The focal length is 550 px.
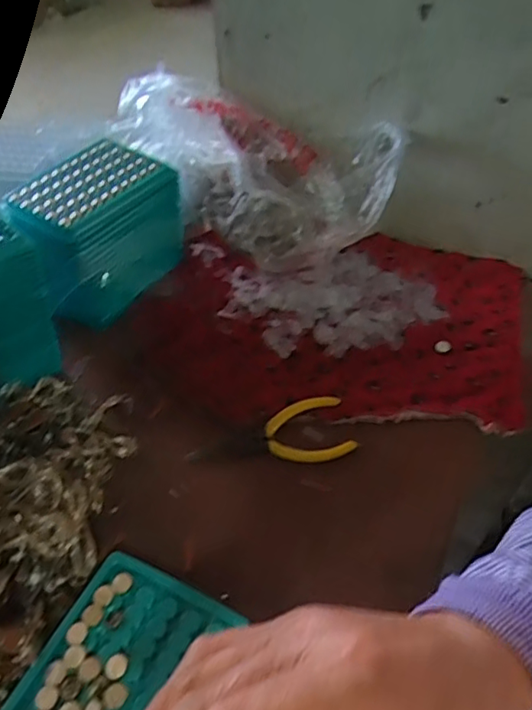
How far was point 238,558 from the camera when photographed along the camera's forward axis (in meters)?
0.355

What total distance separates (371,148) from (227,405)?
289mm

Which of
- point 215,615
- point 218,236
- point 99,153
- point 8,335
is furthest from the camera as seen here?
point 218,236

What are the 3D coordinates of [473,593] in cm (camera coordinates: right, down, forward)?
(9.3, 10.6, 24.4)

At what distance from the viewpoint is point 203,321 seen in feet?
1.634

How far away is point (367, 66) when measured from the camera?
0.512 metres

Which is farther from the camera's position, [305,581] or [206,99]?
[206,99]

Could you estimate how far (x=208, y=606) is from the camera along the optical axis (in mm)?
313

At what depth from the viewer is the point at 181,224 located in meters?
0.542

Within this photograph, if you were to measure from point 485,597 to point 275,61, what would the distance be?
522 millimetres

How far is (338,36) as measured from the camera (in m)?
0.500

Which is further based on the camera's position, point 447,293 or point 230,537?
point 447,293

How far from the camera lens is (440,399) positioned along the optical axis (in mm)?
435

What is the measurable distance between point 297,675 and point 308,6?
20.44 inches

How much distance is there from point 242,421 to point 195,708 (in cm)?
25.0

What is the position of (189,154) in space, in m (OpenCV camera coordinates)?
(-0.083, -0.216, 0.589)

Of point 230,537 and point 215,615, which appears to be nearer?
point 215,615

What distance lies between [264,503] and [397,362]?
0.171m

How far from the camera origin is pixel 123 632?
308 millimetres

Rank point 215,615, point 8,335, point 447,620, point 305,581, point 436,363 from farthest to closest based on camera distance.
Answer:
point 436,363
point 8,335
point 305,581
point 215,615
point 447,620

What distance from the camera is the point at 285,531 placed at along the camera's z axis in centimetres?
36.7

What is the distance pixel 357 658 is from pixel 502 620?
0.289ft

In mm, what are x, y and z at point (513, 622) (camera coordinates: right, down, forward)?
(103, 111, 227)
